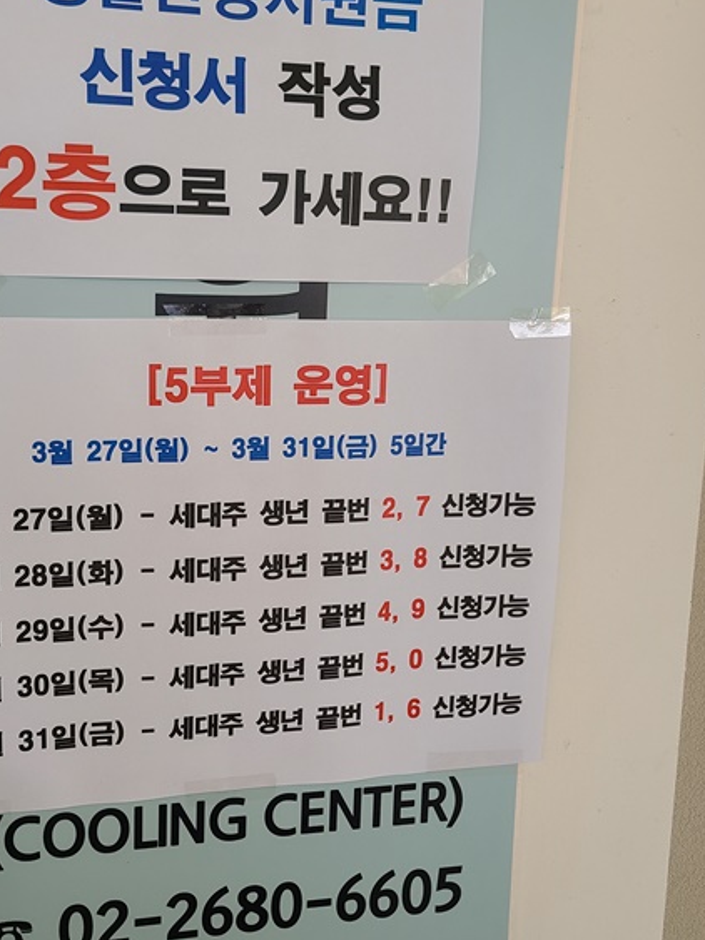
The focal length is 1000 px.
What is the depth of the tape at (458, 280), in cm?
61.1
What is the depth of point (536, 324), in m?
0.626
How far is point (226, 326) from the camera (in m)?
0.583
